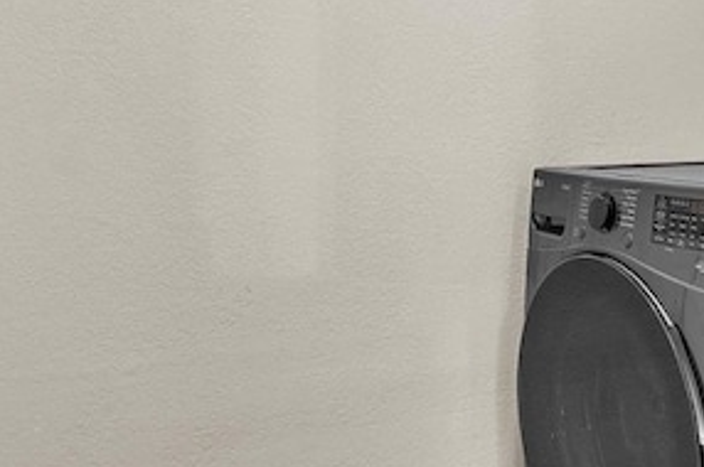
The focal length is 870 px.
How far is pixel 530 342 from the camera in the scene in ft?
5.84

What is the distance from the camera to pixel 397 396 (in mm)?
1832

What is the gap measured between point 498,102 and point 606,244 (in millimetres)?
464

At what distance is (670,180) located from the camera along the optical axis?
4.78ft

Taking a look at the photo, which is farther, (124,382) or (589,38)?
(589,38)

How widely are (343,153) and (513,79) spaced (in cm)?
43

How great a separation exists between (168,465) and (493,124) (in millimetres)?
946

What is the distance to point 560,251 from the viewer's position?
1.70 meters

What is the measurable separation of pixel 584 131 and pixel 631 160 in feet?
0.51

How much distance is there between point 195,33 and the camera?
1632 millimetres

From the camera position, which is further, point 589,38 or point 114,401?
point 589,38

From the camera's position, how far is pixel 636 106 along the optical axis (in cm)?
202

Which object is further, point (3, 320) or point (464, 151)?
point (464, 151)

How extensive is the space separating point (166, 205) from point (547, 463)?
0.90 metres

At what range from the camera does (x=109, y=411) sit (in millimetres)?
1620

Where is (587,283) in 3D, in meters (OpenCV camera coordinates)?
(0.45, 0.10, 1.62)

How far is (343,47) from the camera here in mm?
1741

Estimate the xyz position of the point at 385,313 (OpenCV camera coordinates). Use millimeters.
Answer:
(73, 165, 1810)

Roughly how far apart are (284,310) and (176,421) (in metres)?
0.28

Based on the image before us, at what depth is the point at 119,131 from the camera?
1.59 metres

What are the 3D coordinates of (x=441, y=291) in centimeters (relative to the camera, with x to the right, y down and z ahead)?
(19, 12, 186)
